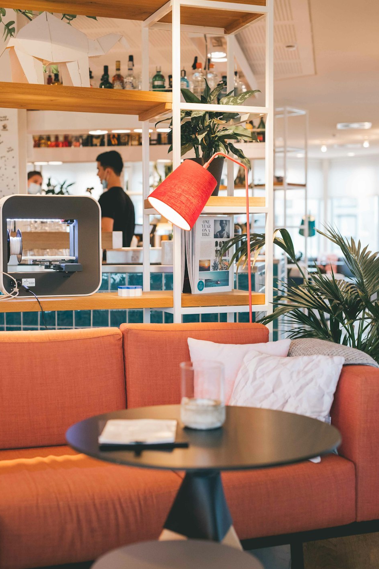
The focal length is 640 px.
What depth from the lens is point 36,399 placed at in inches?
88.2

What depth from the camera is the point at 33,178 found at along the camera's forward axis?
647cm

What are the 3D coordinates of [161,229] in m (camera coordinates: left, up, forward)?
(0.38, 0.75, 8.62)

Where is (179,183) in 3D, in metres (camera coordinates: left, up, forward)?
(0.04, 0.37, 2.31)

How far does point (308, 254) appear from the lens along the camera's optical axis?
13859 mm

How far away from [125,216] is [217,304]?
2.29 metres

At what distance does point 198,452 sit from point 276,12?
4012 millimetres

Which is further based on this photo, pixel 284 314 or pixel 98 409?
pixel 284 314

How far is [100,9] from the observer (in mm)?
2762

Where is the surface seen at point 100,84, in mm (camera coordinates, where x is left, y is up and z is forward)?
(672, 1515, 4835)

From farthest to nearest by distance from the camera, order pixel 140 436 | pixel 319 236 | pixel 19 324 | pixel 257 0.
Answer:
pixel 319 236 > pixel 19 324 > pixel 257 0 > pixel 140 436

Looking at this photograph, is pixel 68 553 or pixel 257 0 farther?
pixel 257 0

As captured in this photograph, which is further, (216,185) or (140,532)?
(216,185)

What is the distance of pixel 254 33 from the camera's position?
16.2 ft

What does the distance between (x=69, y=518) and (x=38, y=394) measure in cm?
58

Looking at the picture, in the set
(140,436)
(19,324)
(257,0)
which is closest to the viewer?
(140,436)

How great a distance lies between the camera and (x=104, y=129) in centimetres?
557

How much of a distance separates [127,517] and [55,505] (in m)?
0.21

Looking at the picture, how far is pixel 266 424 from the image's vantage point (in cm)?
157

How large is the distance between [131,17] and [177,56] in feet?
1.27

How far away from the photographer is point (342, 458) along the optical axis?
2.10m

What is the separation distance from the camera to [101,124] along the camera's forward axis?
540cm

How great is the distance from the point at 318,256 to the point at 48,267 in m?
11.3
